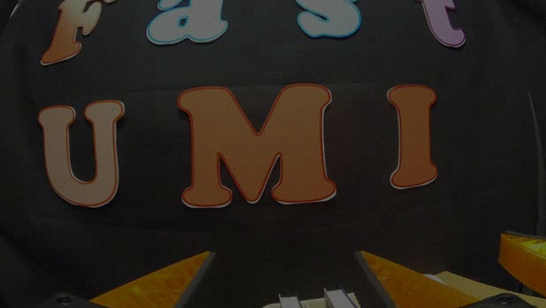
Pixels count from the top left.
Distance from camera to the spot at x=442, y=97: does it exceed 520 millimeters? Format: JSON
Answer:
{"estimate": true}
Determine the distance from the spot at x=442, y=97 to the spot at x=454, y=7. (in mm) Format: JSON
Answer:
{"estimate_mm": 428}
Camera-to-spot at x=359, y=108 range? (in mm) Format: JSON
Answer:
{"estimate_mm": 693}
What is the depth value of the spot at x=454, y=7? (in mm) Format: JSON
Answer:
{"estimate_mm": 726}
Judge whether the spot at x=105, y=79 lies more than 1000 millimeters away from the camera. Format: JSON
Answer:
{"estimate": false}
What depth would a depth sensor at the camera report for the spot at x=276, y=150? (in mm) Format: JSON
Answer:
{"estimate_mm": 678}
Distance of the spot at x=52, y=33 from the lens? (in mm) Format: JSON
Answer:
{"estimate_mm": 668}
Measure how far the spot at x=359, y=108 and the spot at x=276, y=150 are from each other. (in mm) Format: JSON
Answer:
{"estimate_mm": 250}
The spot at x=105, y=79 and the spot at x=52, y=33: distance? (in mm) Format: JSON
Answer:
{"estimate_mm": 376}
